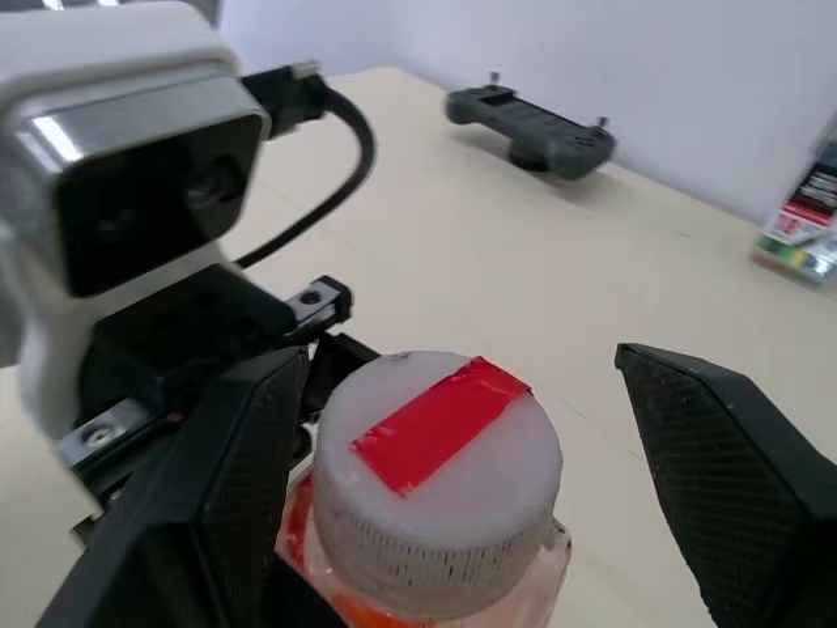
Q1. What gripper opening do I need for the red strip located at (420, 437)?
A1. 13 mm

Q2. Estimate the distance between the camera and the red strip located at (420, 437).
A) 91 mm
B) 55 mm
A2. A

